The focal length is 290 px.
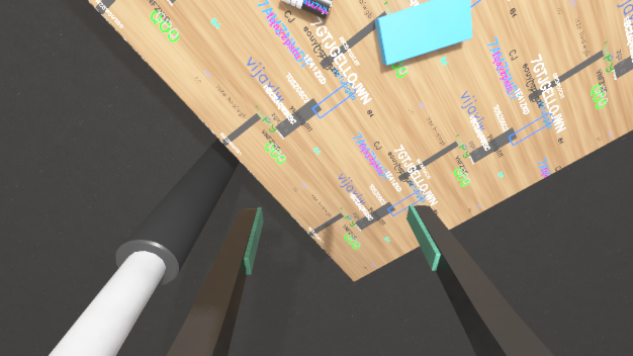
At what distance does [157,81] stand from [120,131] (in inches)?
11.13

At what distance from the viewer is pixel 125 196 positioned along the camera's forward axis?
1334mm

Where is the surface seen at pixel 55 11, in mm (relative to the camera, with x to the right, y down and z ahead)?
(-912, -581, 1002)

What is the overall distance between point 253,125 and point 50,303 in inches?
81.25

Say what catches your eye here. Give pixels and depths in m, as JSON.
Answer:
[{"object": "battery", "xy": [310, 3], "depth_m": 0.276}, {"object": "box", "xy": [424, 27], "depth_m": 0.290}]

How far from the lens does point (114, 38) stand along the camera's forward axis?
1044 millimetres

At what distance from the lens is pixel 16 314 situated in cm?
165.6

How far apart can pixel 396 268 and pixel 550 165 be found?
1.297 metres

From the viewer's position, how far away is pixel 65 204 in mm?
1345

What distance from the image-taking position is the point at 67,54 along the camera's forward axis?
1.063 metres

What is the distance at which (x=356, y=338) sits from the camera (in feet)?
5.985

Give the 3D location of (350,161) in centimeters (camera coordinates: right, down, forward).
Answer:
(4.5, -2.2, 37.7)

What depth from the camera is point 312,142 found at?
36.4 centimetres

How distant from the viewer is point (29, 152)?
1.228m

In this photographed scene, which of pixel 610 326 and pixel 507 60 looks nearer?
pixel 507 60

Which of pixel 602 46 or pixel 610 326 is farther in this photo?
pixel 610 326

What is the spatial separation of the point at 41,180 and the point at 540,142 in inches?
69.89
